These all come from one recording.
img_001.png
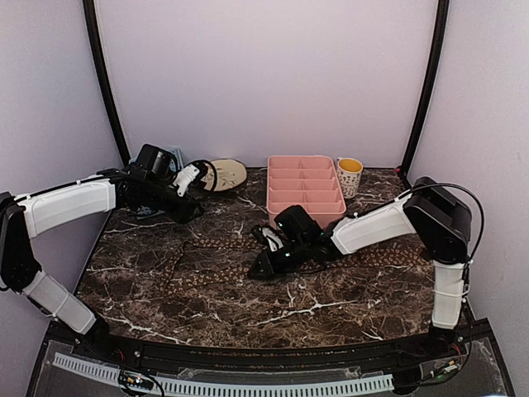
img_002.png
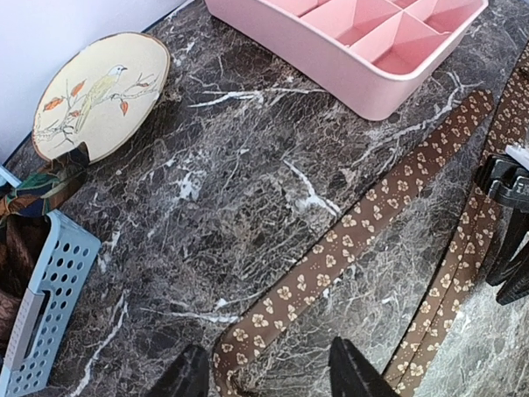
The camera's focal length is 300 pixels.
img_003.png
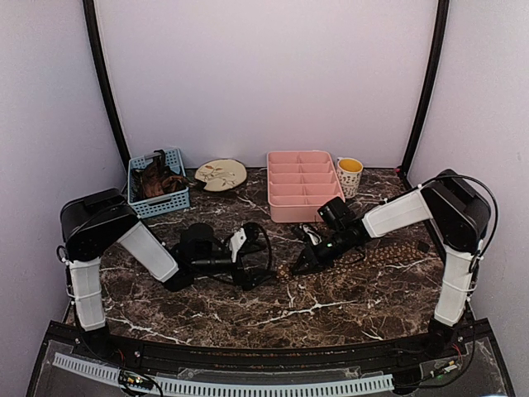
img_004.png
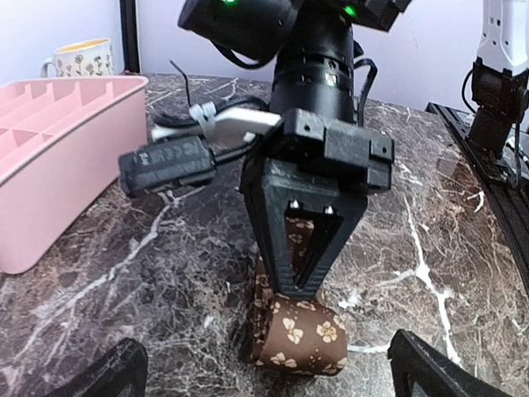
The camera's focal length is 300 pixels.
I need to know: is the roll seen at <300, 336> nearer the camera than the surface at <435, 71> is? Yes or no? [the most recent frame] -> Yes
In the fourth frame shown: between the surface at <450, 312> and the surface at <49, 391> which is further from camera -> The farther one is the surface at <450, 312>.
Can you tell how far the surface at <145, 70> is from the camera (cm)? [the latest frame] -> It's about 71.0 cm away.
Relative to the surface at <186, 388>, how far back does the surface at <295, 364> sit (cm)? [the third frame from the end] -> About 15.7 cm further away.
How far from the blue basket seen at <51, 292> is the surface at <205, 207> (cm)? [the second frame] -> They're about 16.4 cm apart.
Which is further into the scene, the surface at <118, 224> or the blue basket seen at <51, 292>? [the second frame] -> The surface at <118, 224> is deeper.
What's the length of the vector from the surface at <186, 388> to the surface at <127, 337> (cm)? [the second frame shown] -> Close to 21.9 cm.
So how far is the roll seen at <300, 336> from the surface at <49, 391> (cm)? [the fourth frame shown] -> The distance is about 15.0 cm.
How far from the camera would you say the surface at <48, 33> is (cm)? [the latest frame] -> The camera is 41.6 cm from the surface at <48, 33>.
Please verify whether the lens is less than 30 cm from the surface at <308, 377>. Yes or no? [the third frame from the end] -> Yes
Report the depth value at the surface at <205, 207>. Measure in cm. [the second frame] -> Its depth is about 27.3 cm.
